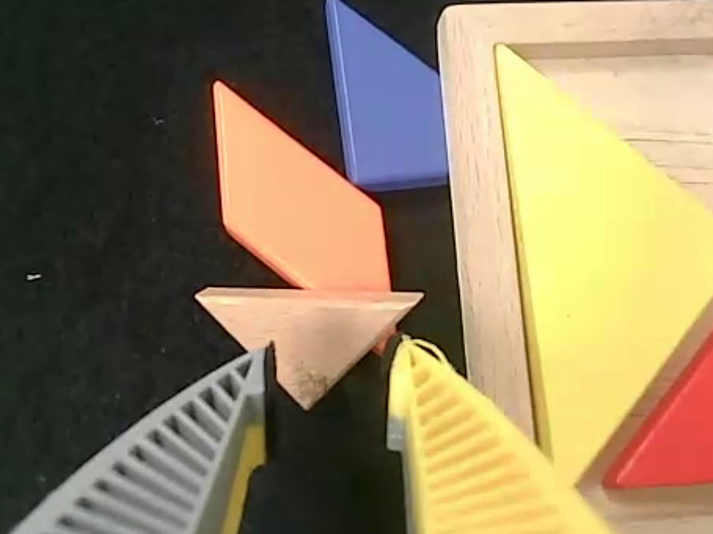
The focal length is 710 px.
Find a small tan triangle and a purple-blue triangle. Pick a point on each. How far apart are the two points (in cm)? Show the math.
Small tan triangle: at (310, 332), depth ≈ 14.7 cm
Purple-blue triangle: at (388, 104), depth ≈ 16.5 cm
Offset across the image ≈ 5.4 cm
Depth offset = 16.5 - 14.7 = 1.8 cm
Total distance = √(offset across the image² + depth offset²) = √(5.4² + 1.8²) = 5.7 cm
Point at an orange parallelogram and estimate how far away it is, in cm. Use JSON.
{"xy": [297, 198], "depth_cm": 15.8}
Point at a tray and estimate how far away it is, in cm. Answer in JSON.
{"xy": [470, 206], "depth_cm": 15.6}
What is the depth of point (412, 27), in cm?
17.5
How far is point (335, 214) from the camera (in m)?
0.157
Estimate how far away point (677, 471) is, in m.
0.140
